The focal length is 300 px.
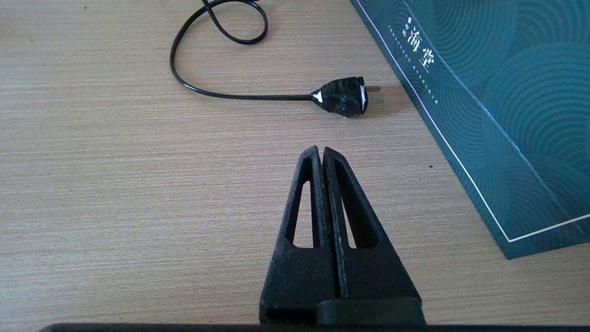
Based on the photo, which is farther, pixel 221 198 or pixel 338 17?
pixel 338 17

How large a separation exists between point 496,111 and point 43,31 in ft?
1.23

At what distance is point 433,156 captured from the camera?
23.6 centimetres

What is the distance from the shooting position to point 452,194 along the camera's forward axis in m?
0.22

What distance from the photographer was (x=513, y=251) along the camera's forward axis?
0.20 metres

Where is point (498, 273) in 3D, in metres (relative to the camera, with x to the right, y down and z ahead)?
(0.138, 0.073, 0.201)

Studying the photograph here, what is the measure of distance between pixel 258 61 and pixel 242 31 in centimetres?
4.0

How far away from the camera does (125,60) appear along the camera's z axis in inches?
10.13

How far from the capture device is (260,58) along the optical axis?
10.39 inches

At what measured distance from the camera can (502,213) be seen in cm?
20.0

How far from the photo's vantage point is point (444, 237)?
0.21 meters

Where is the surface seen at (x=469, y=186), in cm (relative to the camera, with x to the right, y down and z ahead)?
(13.0, 1.4, 22.1)

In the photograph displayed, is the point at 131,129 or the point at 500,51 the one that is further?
the point at 131,129

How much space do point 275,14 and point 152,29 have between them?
0.379ft

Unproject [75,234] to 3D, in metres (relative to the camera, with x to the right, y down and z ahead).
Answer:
(-0.148, 0.045, 0.197)

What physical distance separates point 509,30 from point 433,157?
0.10 m

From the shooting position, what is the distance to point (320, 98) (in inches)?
9.17

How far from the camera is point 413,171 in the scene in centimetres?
23.0

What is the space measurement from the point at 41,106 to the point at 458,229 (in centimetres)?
33.5

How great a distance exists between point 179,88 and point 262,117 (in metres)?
0.08

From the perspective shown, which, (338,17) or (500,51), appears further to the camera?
(338,17)
